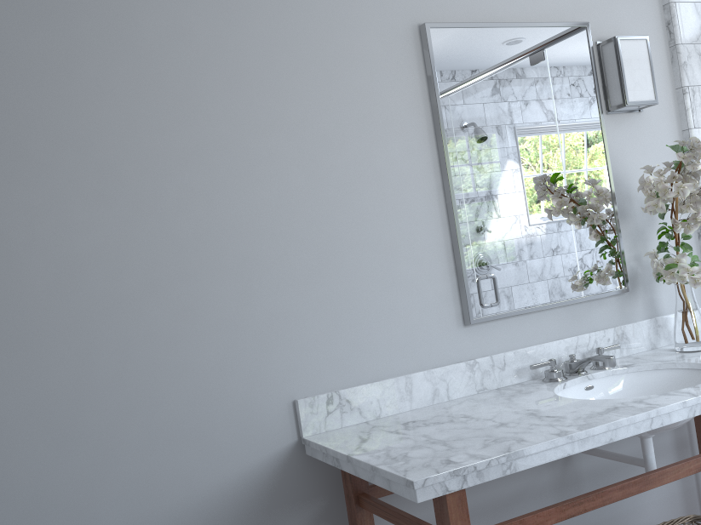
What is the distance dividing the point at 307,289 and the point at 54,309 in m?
0.70

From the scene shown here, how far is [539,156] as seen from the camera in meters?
2.59

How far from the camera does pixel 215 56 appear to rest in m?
2.14

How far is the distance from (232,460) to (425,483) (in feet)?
2.23

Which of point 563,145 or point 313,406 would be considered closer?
point 313,406

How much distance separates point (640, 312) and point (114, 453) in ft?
6.19

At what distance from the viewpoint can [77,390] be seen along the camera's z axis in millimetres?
1920

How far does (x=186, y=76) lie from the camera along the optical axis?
2.10 m

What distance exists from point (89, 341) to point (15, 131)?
568 millimetres

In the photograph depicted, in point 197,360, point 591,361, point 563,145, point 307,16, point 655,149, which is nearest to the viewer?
point 197,360

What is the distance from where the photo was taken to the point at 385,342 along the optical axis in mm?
2317

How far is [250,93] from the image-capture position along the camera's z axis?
2.18 metres

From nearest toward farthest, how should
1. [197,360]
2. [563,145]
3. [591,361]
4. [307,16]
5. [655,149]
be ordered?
[197,360], [307,16], [591,361], [563,145], [655,149]

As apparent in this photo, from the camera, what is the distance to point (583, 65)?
8.86 feet

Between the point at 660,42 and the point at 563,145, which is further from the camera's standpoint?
the point at 660,42

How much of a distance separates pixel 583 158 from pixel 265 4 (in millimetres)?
1224

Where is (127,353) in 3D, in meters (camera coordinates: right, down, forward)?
(-0.59, 0.24, 1.98)

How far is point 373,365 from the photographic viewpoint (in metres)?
2.29

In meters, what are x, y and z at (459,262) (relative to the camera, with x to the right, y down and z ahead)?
(0.35, 0.00, 2.43)

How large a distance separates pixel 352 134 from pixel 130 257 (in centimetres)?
77

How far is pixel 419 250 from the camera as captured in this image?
7.84 ft

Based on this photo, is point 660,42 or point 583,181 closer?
point 583,181

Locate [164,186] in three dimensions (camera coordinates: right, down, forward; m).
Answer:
(-0.51, -0.21, 2.05)
